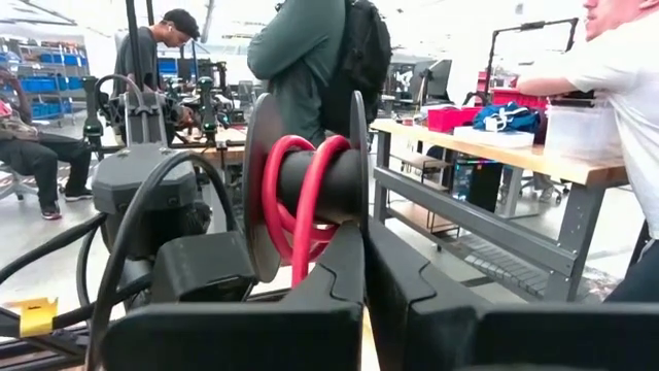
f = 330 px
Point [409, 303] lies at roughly 6.0 cm from the camera.
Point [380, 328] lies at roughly 8.1 cm from the camera.
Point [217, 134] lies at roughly 226.4 cm from the camera.
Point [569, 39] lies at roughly 308.4 cm from the camera.
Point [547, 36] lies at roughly 331.1 cm from the camera.
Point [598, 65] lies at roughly 81.9 cm from the camera.
